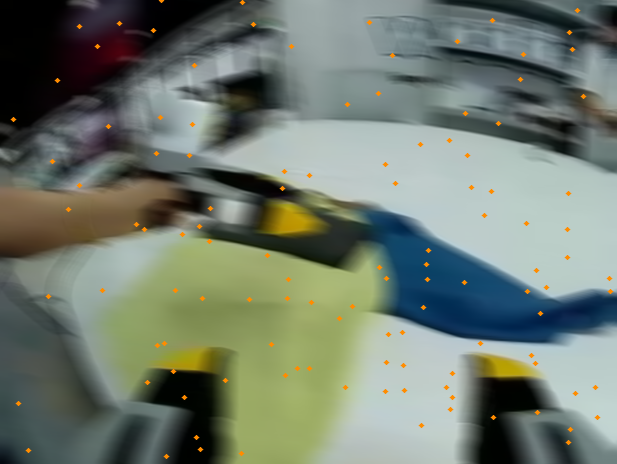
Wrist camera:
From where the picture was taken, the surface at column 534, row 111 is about 1.37 m away.
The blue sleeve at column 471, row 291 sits 0.24 m from the camera.
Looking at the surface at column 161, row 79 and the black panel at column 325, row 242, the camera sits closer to the black panel at column 325, row 242.
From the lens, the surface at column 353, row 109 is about 1.46 m away.
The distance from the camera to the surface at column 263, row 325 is 0.26 m.
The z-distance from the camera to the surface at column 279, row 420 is 0.17 m.
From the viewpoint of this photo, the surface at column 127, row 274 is 0.38 m away.
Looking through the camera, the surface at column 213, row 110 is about 0.21 m away.
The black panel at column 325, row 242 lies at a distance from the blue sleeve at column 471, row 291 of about 0.20 m.
